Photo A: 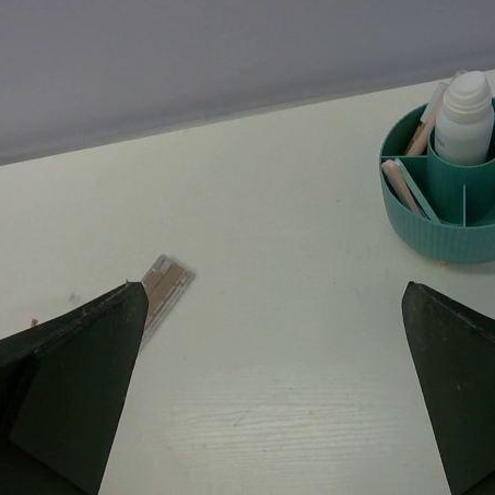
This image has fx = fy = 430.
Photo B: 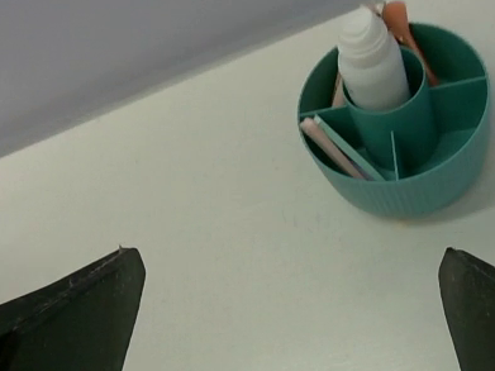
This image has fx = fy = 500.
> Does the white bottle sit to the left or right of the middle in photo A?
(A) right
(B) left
A
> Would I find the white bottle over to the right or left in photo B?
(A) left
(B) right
B
